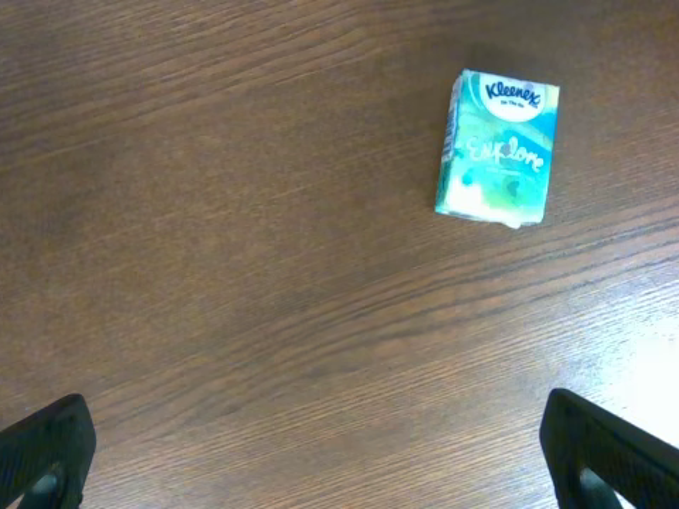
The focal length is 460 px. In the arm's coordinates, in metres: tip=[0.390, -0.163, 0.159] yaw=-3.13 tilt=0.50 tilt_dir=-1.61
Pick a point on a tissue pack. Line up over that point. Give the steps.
Tissue pack: at (504, 110)
Going straight down, the gripper lands at: (310, 327)
Offset right in the image ≈ 0.100 m
Offset up in the image ≈ 0.118 m
Image right, in the arm's axes = (cos(yaw), sin(yaw)) = (cos(-3.13), sin(-3.13)) = (-1.000, -0.012)
Image up, in the arm's axes = (-sin(yaw), cos(yaw)) = (0.012, -1.000)
Move = offset right × image right + offset up × image up = 0.100 × (-1.000, -0.012) + 0.118 × (0.012, -1.000) = (-0.099, -0.119) m
New position = tip + move = (0.390, -0.163) + (-0.099, -0.119) = (0.291, -0.282) m
Length of the move = √((-0.099)² + (-0.119)²) = 0.155 m
Lined up before moving (within 0.02 m)? 0.155 ≥ 0.02, so no
